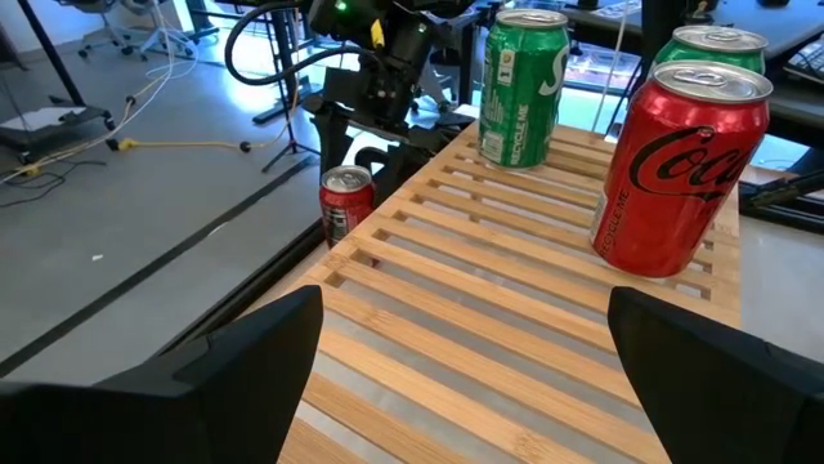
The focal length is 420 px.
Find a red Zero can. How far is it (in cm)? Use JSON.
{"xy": [699, 111], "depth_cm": 20.1}
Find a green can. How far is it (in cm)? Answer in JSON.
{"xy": [528, 40], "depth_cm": 30.9}
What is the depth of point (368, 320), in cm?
24.5
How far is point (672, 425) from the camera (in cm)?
8.2
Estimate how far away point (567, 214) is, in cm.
32.3
